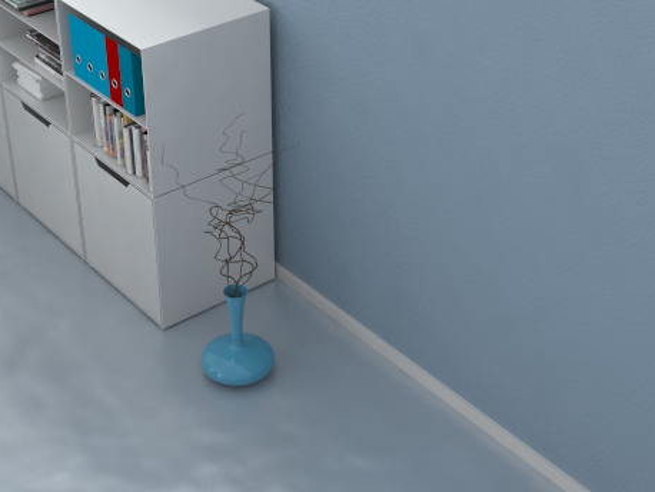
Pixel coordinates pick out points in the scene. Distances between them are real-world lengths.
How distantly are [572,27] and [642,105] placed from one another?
0.92 ft

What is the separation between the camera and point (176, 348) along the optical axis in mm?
4628

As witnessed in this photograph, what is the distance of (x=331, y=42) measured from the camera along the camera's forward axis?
165 inches

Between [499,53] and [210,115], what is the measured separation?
1.21 meters

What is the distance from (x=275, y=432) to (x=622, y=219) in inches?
56.9

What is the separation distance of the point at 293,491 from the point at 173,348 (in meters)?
0.85

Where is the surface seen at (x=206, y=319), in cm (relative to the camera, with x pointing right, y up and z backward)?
(-46, -28, -477)

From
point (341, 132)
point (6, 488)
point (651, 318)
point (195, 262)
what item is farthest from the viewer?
point (195, 262)

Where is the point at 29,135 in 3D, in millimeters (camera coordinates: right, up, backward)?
(-1203, 447, -5074)

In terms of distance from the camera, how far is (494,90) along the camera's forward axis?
367 cm

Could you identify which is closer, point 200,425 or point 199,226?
point 200,425

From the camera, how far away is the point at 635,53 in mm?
3210

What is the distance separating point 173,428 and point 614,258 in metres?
1.61

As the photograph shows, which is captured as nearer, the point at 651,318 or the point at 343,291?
the point at 651,318

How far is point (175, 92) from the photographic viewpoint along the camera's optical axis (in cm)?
424

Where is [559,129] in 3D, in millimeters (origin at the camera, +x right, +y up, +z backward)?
(641, 323, -3515)

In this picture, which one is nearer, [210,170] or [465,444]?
[465,444]

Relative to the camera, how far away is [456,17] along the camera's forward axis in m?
3.68

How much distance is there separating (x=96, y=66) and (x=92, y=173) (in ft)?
1.58

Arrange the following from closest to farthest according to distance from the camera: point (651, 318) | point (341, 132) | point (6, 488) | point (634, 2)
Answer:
1. point (634, 2)
2. point (651, 318)
3. point (6, 488)
4. point (341, 132)

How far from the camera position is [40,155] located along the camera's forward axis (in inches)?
199

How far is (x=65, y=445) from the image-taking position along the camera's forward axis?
420 cm

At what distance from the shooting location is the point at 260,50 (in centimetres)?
441
